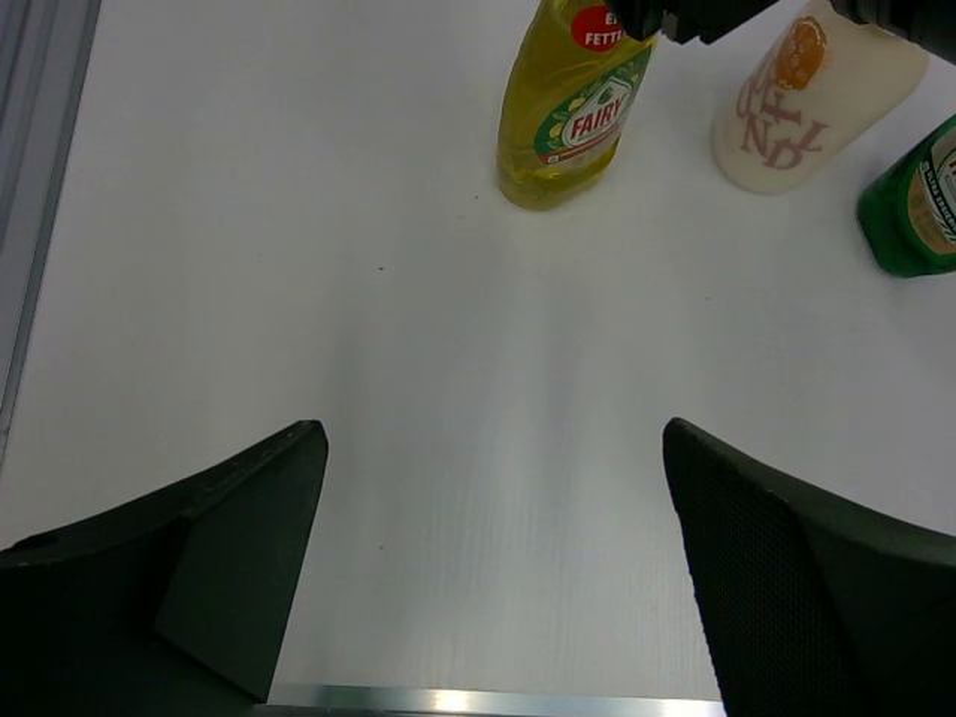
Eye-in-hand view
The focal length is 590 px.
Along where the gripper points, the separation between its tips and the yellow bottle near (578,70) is 20 centimeters.
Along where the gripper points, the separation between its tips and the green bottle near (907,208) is 24 centimeters.
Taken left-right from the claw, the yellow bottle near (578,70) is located 4 centimeters right.
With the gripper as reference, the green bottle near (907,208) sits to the right.
